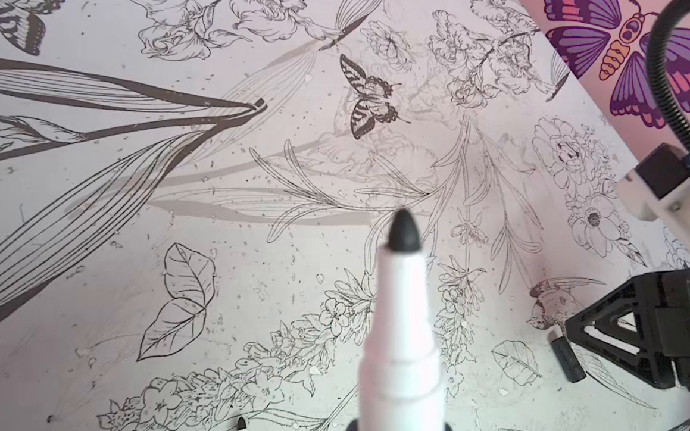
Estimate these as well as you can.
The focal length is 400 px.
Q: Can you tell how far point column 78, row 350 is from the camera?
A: 22.9 cm
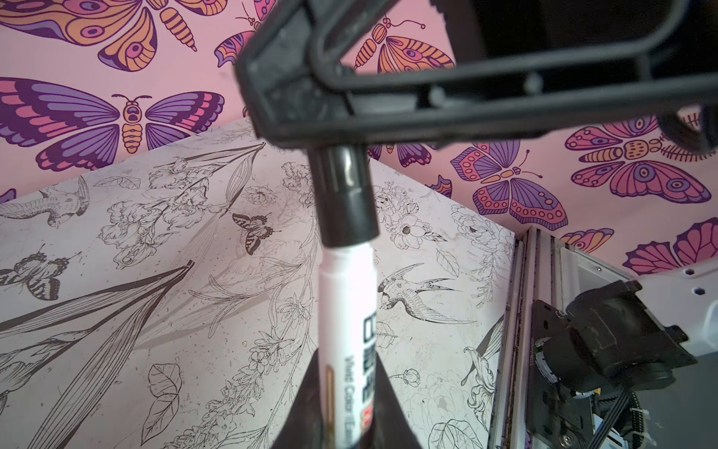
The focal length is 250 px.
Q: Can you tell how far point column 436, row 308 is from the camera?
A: 39.0 cm
